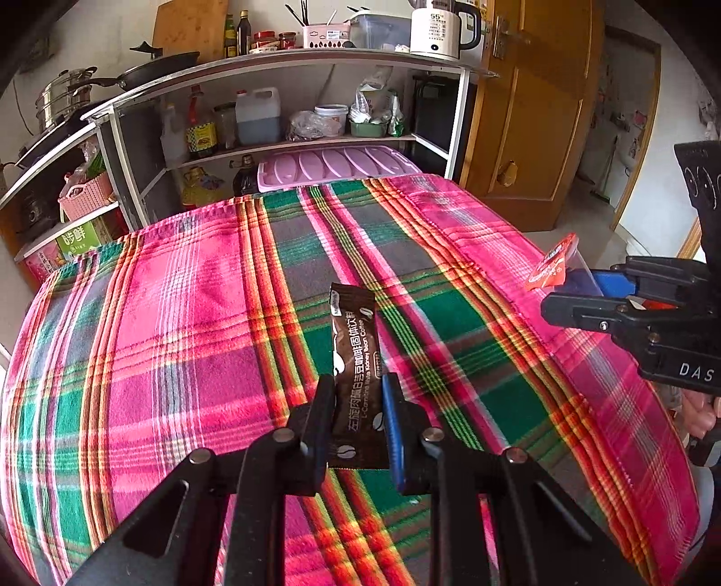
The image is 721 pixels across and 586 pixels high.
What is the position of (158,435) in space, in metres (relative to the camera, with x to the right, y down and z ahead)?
(-0.108, 0.068, 0.111)

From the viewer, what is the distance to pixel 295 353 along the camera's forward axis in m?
0.154

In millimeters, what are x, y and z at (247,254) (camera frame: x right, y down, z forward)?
(-89, -46, 211)

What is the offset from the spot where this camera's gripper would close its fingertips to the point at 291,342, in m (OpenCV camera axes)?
(-0.038, -0.016, 0.028)

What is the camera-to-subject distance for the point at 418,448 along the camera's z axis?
0.247ft

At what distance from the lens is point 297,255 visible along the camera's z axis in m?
0.211

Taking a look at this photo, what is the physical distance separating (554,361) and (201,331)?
234 mm

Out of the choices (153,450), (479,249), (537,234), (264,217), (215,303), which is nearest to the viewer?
(153,450)

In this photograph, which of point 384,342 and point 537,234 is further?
point 537,234

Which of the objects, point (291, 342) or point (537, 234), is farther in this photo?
point (537, 234)

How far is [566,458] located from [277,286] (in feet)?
0.715

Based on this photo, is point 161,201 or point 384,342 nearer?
point 384,342

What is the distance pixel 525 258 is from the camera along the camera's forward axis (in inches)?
8.79

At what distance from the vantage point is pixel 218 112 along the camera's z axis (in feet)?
2.325

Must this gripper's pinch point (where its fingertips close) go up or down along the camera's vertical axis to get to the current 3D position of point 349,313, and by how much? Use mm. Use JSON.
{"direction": "up", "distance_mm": 33}

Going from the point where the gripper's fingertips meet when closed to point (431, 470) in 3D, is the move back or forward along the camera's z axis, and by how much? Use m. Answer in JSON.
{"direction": "back", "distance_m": 0.063}

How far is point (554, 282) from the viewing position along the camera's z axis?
113mm

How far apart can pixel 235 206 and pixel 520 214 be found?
1318mm

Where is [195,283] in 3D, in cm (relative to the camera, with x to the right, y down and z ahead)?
(-12.3, -2.0, 18.6)

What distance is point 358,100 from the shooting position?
0.760 meters

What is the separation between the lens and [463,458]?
0.217ft

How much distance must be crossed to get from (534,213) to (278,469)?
4.990 ft

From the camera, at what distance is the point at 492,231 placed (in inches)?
9.82

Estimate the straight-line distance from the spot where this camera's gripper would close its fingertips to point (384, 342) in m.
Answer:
0.038

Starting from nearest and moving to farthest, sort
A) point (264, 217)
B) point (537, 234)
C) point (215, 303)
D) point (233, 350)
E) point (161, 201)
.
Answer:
point (233, 350) < point (215, 303) < point (264, 217) < point (161, 201) < point (537, 234)

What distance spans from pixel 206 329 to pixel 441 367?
14.7 cm

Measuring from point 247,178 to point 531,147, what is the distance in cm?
117.6
